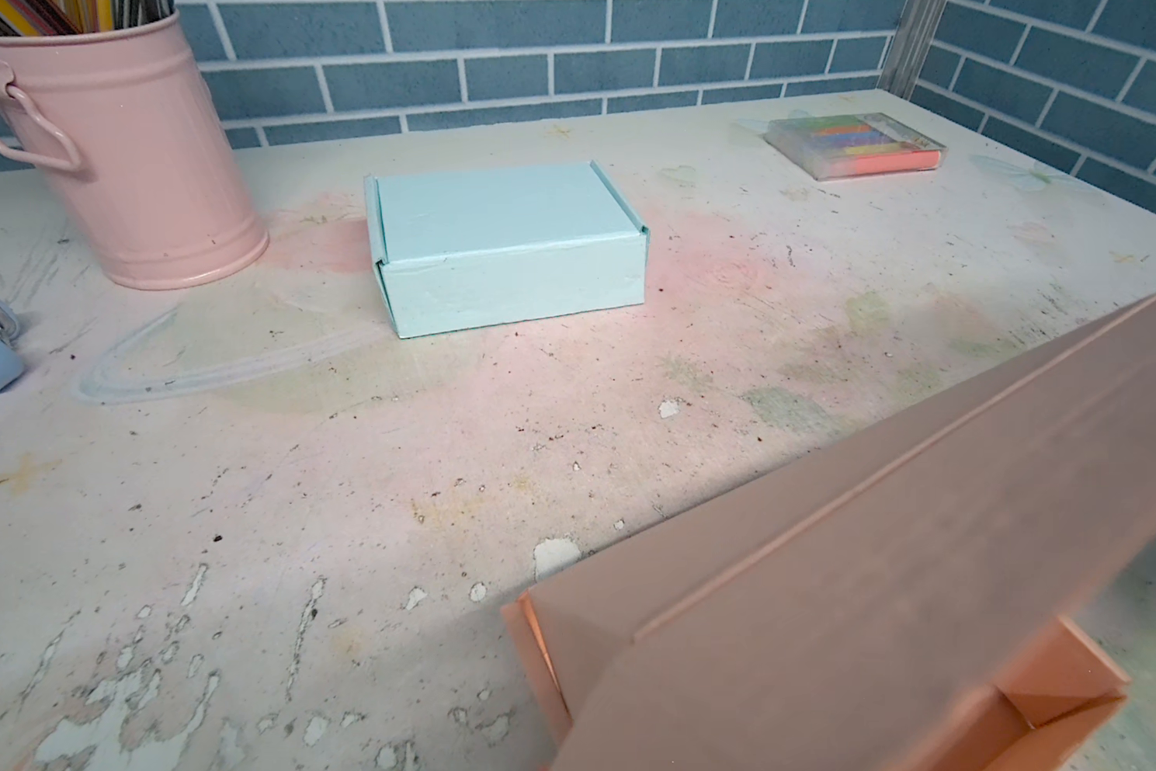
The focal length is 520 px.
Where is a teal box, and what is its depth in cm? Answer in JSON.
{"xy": [515, 242], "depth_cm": 29.1}
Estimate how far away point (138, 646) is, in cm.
18.4
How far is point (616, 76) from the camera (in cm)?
58.0
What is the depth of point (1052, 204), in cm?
48.2
